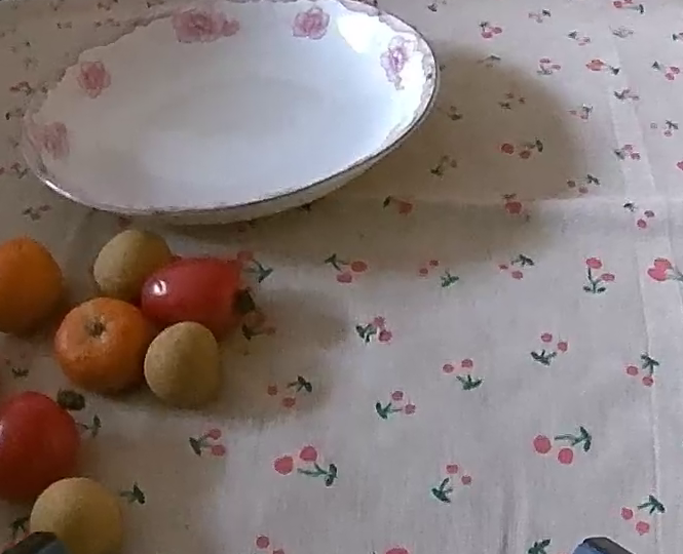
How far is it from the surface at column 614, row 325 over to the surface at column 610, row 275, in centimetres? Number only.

2.5

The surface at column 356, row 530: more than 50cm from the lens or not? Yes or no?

No.

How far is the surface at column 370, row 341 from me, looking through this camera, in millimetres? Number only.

263

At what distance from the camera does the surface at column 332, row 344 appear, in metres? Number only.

0.263

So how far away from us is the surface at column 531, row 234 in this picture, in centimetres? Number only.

29.7

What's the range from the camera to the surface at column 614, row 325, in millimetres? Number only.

262

